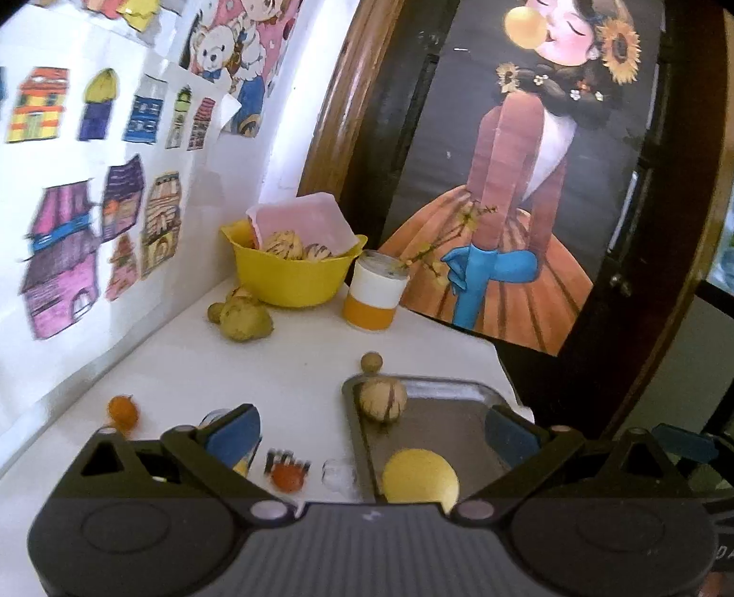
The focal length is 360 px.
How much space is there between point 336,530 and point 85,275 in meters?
0.275

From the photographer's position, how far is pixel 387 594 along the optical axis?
0.114 feet

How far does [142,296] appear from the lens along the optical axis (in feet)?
1.011

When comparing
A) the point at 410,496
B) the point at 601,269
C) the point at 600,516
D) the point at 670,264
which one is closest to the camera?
the point at 600,516

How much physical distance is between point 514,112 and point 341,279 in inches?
23.96

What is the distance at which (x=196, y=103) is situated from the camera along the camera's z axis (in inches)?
11.81

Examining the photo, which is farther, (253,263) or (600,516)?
(253,263)

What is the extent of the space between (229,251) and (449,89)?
0.614 metres

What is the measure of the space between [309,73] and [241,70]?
22.1 centimetres

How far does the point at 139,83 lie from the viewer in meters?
0.192

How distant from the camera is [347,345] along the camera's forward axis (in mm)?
480

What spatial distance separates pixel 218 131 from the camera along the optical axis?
37.3cm

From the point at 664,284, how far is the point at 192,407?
1.023 m

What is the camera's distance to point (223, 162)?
422 millimetres

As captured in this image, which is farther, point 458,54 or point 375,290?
point 458,54

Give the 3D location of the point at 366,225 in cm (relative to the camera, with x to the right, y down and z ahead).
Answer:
(-0.2, -17.8, 84.6)

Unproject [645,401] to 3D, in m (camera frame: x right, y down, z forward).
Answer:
(0.694, 0.244, 0.645)

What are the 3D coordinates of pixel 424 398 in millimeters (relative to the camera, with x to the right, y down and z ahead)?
(68, 119, 403)

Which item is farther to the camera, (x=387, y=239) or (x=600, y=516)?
(x=387, y=239)

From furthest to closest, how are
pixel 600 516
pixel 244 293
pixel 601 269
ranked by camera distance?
pixel 601 269 > pixel 244 293 > pixel 600 516

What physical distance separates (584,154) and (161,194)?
915mm

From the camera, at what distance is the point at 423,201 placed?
814mm

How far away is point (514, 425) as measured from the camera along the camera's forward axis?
0.110 meters
